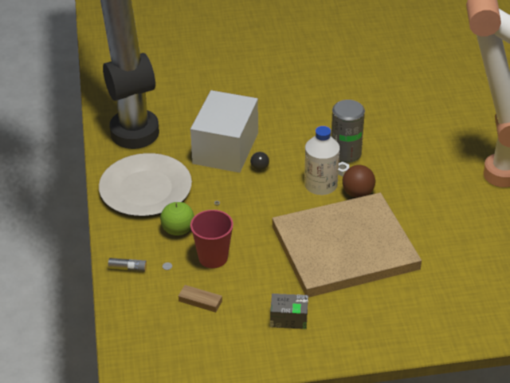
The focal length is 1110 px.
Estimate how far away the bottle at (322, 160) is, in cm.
218.6
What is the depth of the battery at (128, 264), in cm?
210.3
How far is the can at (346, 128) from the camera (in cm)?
234.5
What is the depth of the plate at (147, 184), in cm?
226.9
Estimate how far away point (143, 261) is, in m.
2.076
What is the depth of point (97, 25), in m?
2.691
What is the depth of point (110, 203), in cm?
220.3
